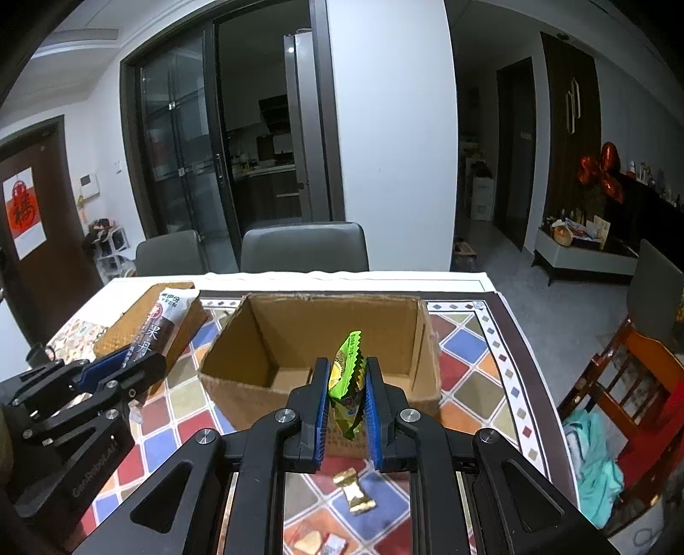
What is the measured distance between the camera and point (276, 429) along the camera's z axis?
6.5cm

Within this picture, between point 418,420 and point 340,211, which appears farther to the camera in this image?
point 340,211

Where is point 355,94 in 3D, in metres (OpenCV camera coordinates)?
(0.043, -0.961, 1.002)

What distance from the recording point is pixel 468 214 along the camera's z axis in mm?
3199

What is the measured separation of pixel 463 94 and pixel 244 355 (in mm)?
4168

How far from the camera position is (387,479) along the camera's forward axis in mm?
259

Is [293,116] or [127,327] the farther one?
[293,116]

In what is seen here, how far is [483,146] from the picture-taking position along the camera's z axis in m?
2.88

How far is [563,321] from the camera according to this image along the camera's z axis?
1427 mm

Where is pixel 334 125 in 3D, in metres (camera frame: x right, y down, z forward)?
(-0.055, -0.829, 1.110)

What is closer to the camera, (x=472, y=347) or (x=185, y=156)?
(x=472, y=347)

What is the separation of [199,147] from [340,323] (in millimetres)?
1680

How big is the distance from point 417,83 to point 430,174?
489 millimetres

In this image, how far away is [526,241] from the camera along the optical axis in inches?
86.56

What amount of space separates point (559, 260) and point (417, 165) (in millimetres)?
1511

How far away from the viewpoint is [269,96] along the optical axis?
2.65 metres

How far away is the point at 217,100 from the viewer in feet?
3.69
